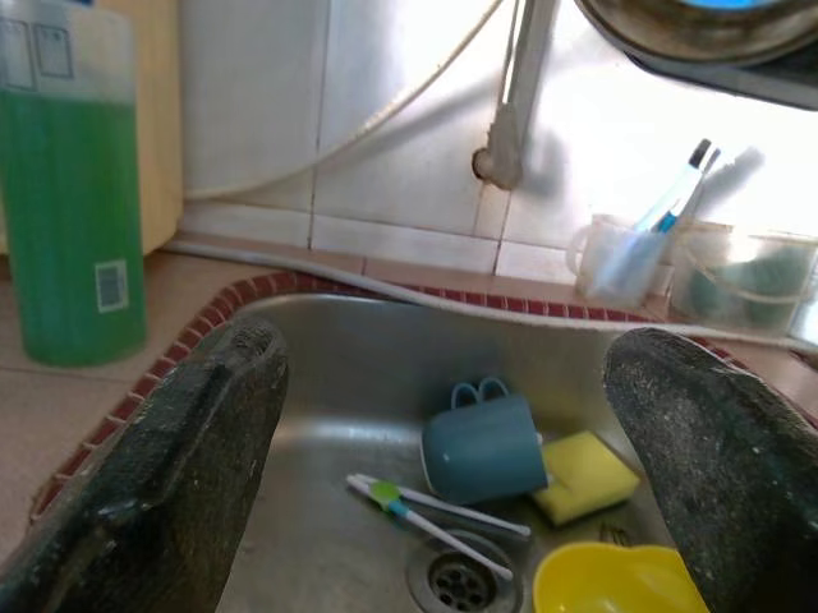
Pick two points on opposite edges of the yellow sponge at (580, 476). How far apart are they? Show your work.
Real size ≈ 7.1 cm
Edges: (566, 437), (594, 510)
Size in the image = √((594 - 566)² + (510 - 437)²) = 78 px
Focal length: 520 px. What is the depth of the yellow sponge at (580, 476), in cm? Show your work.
Depth = focal length × real size / size in the image = 520 × 7.1 / 78 = 47.3 cm
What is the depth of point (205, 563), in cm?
6.8
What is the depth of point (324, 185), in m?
0.49
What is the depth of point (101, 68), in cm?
23.2
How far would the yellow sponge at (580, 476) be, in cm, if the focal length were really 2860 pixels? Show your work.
Depth = focal length × real size / size in the image = 2860 × 7.1 / 78 = 260.3 cm
